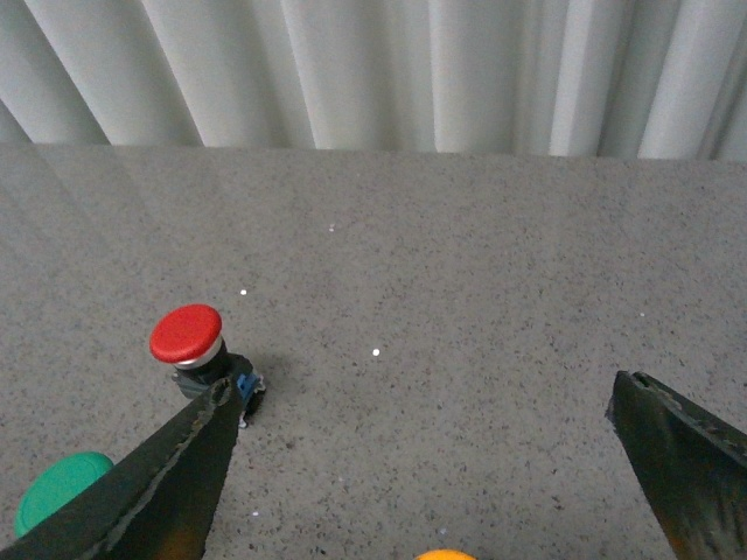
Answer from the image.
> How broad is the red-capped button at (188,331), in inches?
Probably around 1.5 inches.
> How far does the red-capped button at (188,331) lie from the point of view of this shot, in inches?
I'd estimate 9.6 inches.
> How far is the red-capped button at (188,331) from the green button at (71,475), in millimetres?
81 millimetres
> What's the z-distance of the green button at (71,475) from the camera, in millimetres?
The depth is 190 millimetres.
